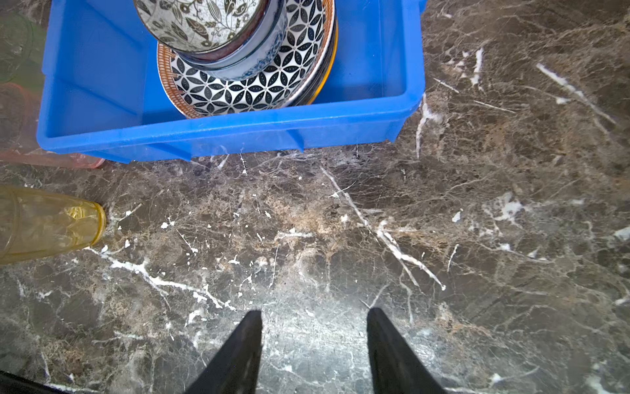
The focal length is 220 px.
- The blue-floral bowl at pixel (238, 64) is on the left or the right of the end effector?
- left
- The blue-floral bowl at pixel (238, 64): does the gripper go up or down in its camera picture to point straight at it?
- up
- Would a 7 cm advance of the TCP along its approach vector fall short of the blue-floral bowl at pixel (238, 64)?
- yes
